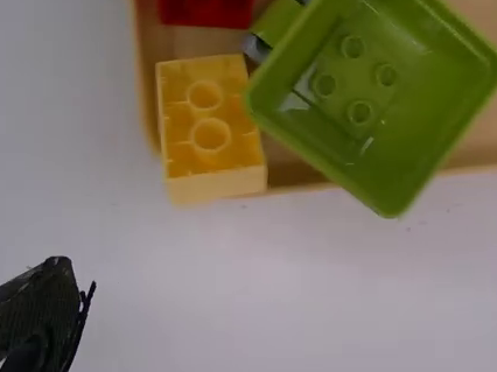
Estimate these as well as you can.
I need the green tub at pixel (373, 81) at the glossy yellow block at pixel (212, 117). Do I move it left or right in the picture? left
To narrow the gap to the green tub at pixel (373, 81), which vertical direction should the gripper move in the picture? up
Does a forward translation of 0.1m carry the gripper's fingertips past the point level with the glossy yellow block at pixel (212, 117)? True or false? true
